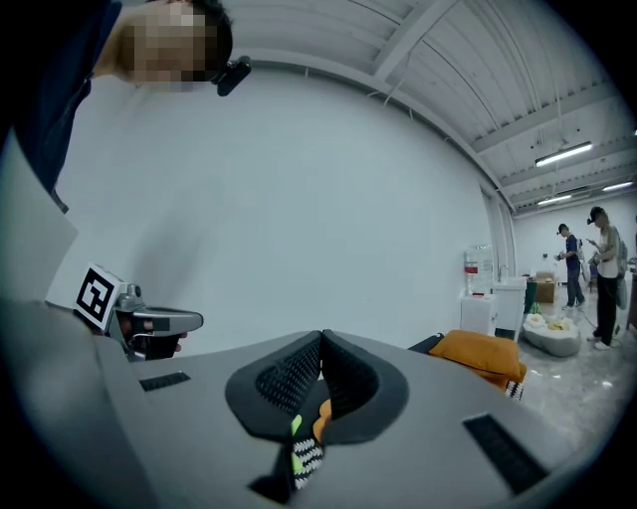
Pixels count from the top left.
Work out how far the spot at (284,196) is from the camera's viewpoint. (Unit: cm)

Approximately 65.3 centimetres

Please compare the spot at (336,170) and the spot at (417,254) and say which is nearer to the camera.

The spot at (336,170)

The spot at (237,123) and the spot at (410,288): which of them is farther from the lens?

The spot at (410,288)

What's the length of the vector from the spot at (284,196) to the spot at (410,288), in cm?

Approximately 89.3 centimetres

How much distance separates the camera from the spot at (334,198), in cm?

Approximately 74.1 centimetres

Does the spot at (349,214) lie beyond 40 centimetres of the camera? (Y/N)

Y

